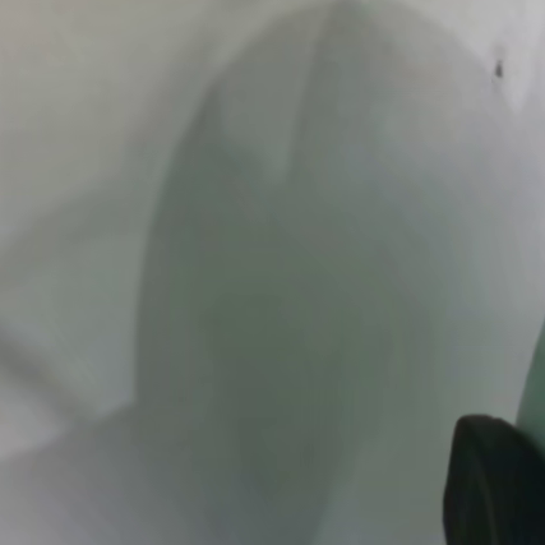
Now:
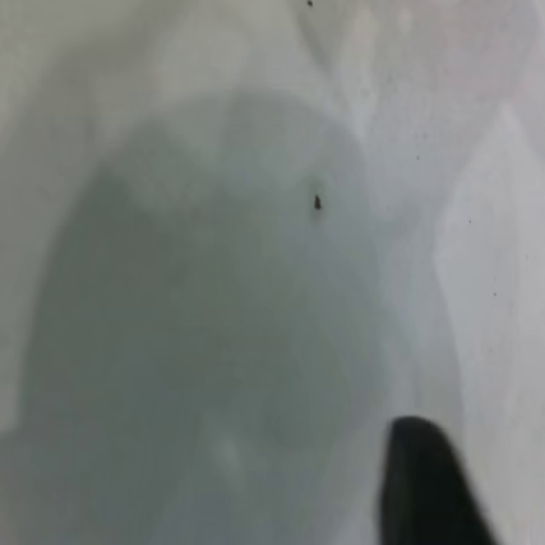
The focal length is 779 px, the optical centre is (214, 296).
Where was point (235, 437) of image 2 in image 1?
[414, 290]
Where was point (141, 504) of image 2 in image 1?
[336, 335]
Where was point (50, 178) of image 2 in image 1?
[273, 21]
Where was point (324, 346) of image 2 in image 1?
[494, 219]
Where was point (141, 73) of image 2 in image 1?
out of view
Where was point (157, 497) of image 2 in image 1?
[350, 332]
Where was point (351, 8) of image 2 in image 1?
out of view
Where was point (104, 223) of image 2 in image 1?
[314, 71]
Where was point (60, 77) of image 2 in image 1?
out of view
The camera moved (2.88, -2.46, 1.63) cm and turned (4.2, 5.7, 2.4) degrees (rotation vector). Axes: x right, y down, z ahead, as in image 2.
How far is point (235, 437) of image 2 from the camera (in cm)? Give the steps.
Same point in image 1: (414, 290)
Lens distortion: small
With the camera's turn undone = (414, 290) rotated by (-4.2, -5.7, -2.4) degrees = (334, 340)
Parallax in x = 334 - 235 = 99 px
Pixels from centre = 334 - 214 = 120 px
Depth = (focal length * move right - pixels from centre * move ahead) / parallax = (779 * 2.88 - 120 * 1.63) / 99 = (2243.52 - 195.6) / 99 = 2047.92 / 99 = 20.7 cm
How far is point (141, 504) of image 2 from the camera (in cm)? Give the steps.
Same point in image 1: (336, 335)
Lens distortion: small
With the camera's turn undone = (336, 335) rotated by (-4.2, -5.7, -2.4) degrees = (261, 388)
Parallax in x = 261 - 141 = 120 px
Pixels from centre = 261 - 214 = 47 px
Depth = (focal length * move right - pixels from centre * move ahead) / parallax = (779 * 2.88 - 47 * 1.63) / 120 = (2243.52 - 76.61) / 120 = 2166.91 / 120 = 18.1 cm
